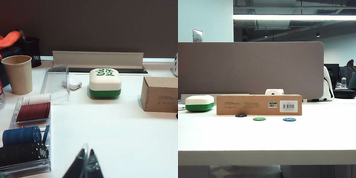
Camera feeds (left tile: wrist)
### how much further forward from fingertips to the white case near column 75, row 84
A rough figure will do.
Approximately 0.39 m.

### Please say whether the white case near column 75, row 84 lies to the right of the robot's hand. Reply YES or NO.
NO.

